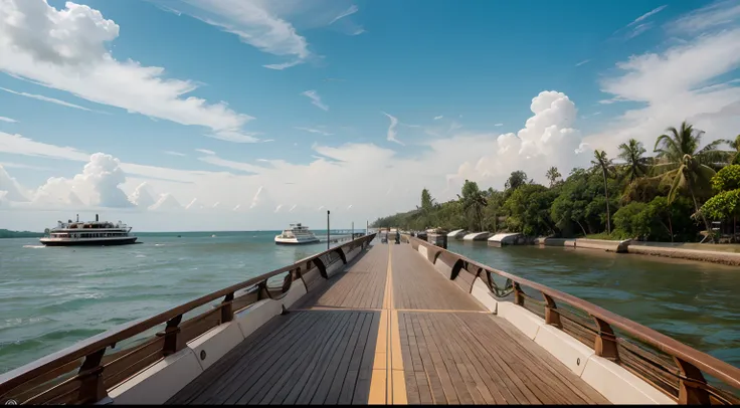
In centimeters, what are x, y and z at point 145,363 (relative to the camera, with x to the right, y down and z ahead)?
(-222, 157, 371)

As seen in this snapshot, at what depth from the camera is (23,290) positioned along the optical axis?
24.3 metres

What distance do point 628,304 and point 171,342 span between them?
695 inches

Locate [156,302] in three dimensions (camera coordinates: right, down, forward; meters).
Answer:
(-10.93, 5.07, 19.20)

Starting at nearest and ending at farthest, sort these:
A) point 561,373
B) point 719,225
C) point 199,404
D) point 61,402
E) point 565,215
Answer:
point 61,402 < point 199,404 < point 561,373 < point 719,225 < point 565,215

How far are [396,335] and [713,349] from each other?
949 centimetres

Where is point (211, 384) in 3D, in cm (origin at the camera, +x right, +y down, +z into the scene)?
(-166, 190, 394)

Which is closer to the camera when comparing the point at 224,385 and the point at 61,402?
the point at 61,402

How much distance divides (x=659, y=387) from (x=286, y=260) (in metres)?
41.6

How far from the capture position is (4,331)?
47.5 feet

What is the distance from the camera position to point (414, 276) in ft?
44.6

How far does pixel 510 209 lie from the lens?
7238 centimetres

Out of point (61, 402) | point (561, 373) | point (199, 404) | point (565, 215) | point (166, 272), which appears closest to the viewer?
point (61, 402)

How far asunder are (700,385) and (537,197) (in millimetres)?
67356

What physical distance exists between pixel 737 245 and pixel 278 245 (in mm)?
67843

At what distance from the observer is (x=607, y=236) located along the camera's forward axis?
50562 mm

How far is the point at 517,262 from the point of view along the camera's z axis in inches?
1331

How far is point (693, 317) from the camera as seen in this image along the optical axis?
528 inches

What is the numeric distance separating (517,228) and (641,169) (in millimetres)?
22536

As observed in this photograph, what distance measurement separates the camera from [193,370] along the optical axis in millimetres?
4098

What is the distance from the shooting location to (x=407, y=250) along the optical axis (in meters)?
28.3

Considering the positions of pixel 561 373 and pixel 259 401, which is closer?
pixel 259 401

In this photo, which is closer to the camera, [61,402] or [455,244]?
[61,402]
